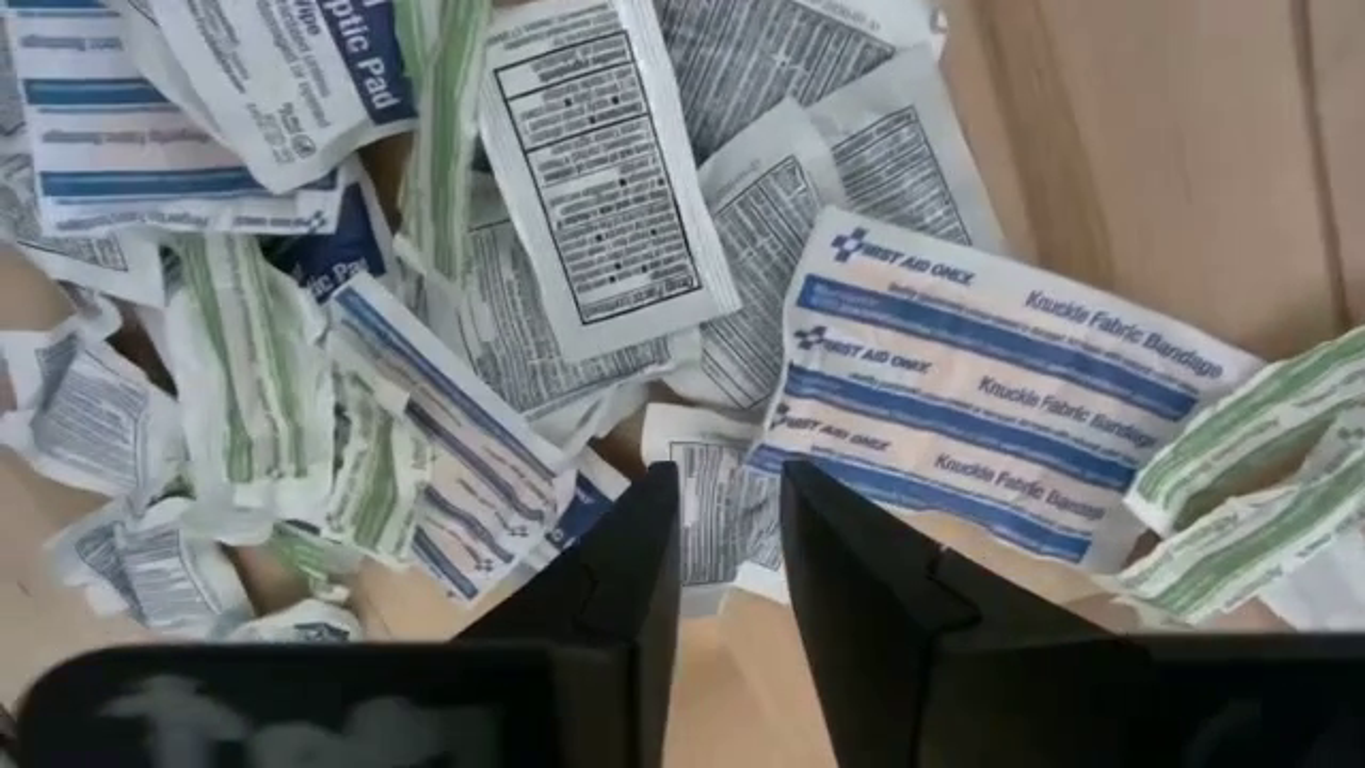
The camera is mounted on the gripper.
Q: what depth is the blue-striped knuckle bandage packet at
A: 12.7 cm or so.
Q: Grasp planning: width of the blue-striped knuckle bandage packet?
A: 5.1 cm wide.
